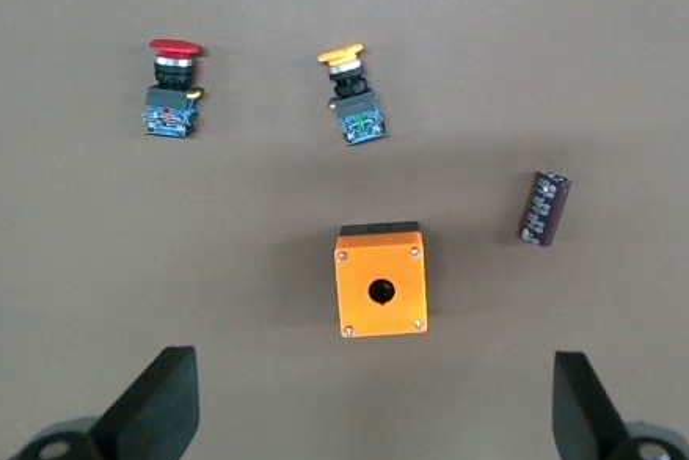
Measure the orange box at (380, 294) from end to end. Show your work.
Physical size ~ 9.5 cm
Edges: (377, 223), (383, 334)
Size in the image = sqrt((383 - 377)**2 + (334 - 223)**2) = 111 px
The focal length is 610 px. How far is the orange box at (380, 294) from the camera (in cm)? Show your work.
Depth = focal length * physical size / size in the image = 610 * 9.5 / 111 = 52.2 cm
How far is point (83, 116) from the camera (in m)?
0.520
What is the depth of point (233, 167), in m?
0.536
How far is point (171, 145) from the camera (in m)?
0.529
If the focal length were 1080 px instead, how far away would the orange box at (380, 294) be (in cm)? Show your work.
Depth = focal length * physical size / size in the image = 1080 * 9.5 / 111 = 92.4 cm
